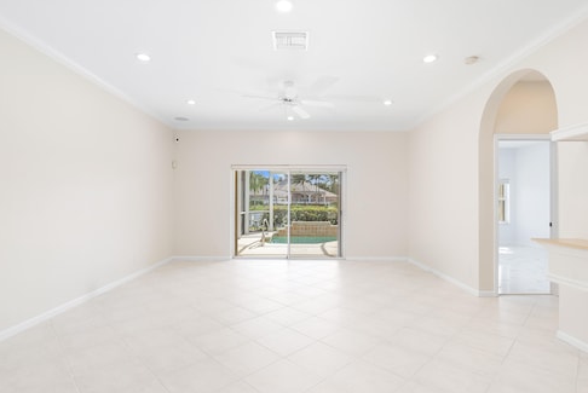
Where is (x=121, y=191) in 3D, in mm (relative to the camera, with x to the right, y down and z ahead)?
(-2555, -67, 4275)

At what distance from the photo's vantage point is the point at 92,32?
106 inches

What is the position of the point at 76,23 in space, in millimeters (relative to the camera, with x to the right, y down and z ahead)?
(-1916, -1526, 2557)

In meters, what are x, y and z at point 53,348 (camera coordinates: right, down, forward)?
(-2.07, 1.32, 2.48)

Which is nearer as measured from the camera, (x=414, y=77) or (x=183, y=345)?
(x=183, y=345)

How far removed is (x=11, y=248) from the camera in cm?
267

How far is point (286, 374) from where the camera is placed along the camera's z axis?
2.12 m

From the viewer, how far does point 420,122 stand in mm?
5454

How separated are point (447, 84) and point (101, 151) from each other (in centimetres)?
468

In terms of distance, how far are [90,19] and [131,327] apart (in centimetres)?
289

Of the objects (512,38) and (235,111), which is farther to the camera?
(235,111)

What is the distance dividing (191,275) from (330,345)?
3.14 m

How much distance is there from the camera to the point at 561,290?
259 centimetres

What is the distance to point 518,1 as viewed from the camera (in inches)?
86.3

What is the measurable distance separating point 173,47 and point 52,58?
1.34 metres

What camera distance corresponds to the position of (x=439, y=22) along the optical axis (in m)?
2.47

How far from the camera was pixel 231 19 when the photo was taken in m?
2.46

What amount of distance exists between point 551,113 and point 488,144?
0.96 m

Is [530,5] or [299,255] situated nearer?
[530,5]

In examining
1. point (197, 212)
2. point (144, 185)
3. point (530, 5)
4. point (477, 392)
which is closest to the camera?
point (477, 392)

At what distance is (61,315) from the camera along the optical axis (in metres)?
3.17

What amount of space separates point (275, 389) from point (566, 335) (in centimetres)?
262

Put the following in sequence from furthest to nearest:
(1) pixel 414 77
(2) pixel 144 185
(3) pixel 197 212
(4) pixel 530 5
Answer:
(3) pixel 197 212 → (2) pixel 144 185 → (1) pixel 414 77 → (4) pixel 530 5
